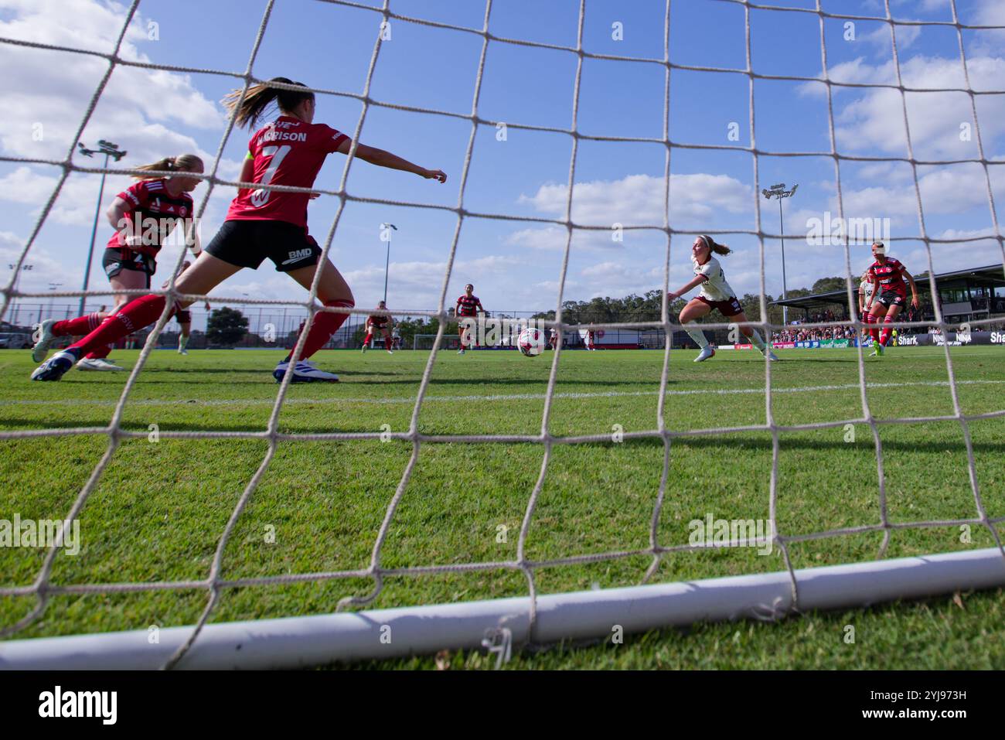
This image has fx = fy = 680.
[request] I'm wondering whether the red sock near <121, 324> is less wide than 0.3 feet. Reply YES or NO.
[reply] NO.
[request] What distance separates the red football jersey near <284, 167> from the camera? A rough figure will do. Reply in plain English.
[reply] Depth: 9 feet.
